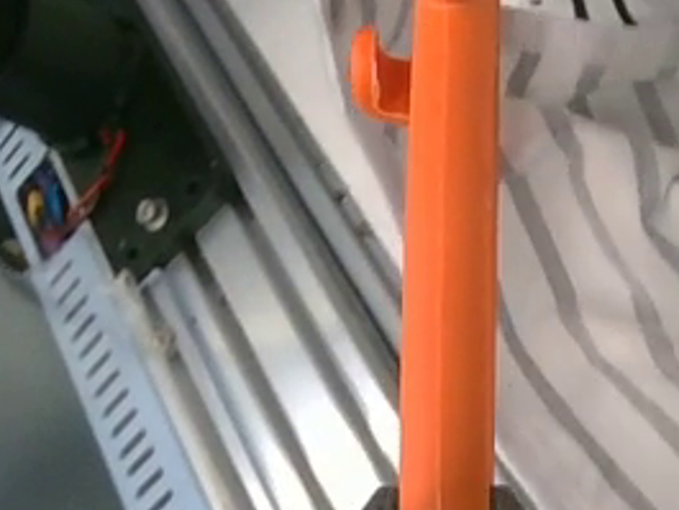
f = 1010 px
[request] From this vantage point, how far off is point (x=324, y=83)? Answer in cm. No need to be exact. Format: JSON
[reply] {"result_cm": 41}
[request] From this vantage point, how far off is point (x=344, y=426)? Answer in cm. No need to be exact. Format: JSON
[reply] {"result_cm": 36}
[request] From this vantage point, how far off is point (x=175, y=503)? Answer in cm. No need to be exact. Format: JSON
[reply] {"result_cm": 40}
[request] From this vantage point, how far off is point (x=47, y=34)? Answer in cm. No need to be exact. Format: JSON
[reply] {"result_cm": 44}
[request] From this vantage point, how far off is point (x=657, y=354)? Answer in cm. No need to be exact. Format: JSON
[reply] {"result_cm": 24}
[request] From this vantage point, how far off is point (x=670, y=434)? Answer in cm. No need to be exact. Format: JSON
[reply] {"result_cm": 24}
